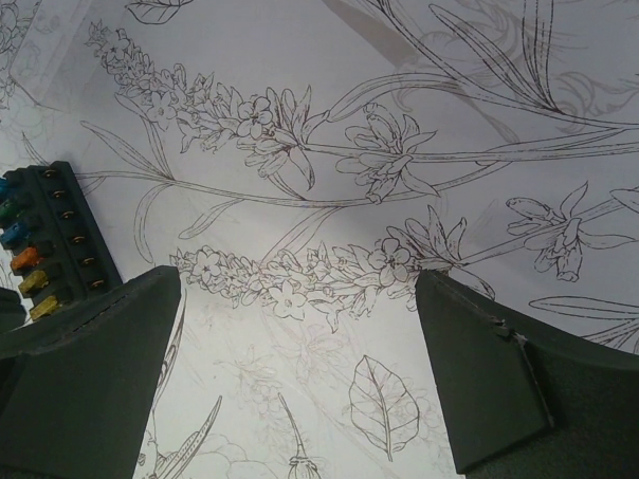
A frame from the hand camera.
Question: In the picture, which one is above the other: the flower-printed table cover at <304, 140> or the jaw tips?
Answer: the flower-printed table cover at <304, 140>

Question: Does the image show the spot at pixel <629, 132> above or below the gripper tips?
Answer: above

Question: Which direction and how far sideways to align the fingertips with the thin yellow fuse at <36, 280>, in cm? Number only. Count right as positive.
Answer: -14.5

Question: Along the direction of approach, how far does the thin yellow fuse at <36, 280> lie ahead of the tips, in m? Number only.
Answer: 0.044

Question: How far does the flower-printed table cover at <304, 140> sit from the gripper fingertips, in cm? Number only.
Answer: 8.4

